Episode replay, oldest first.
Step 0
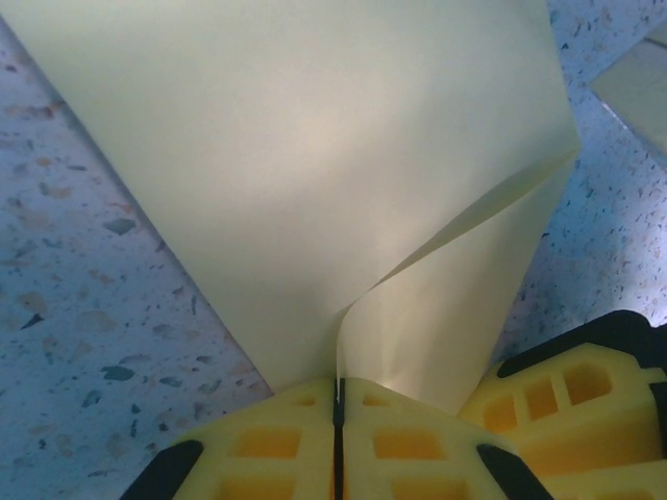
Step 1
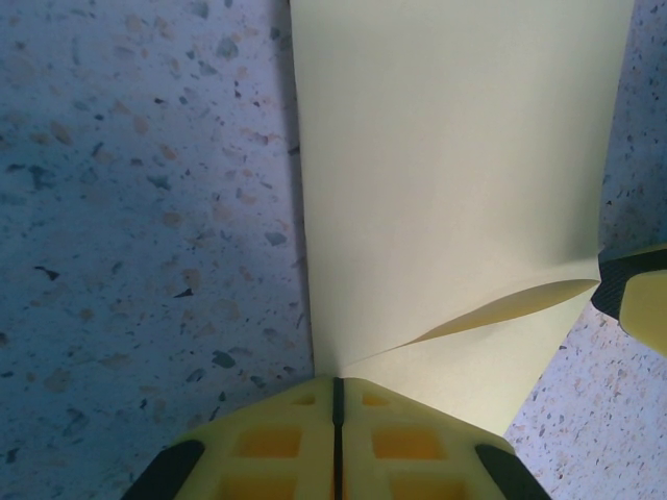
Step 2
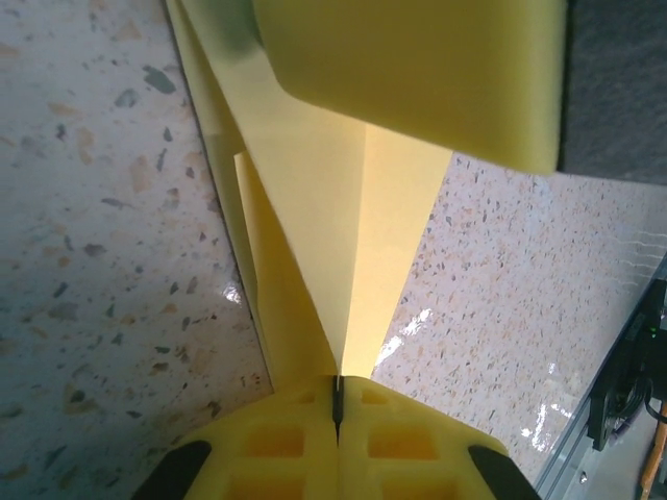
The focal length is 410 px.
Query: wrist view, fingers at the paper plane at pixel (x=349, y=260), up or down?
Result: up
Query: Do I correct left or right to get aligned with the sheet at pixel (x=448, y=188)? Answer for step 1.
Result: right
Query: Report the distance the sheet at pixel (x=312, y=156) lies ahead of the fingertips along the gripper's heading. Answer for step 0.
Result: about 0.4in
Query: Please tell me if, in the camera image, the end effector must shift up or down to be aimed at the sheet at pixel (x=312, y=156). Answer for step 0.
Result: up
